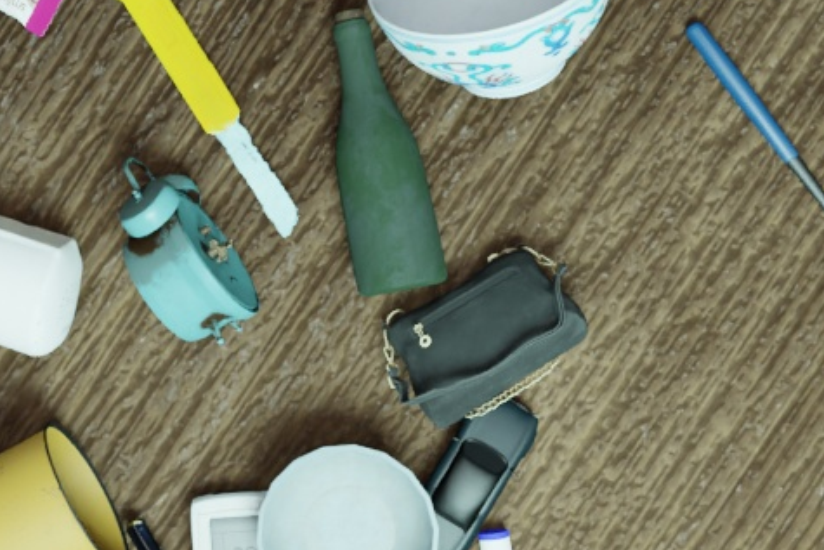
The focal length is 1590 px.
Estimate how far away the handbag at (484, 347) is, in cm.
95.6
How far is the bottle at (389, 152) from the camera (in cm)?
97.0
